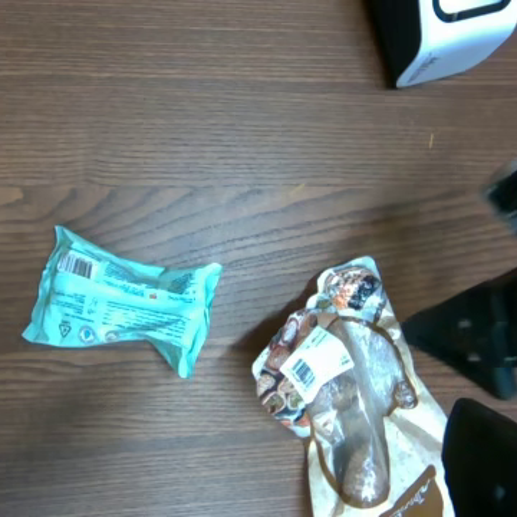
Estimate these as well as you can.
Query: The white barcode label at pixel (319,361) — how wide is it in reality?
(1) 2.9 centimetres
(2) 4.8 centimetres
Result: (2) 4.8 centimetres
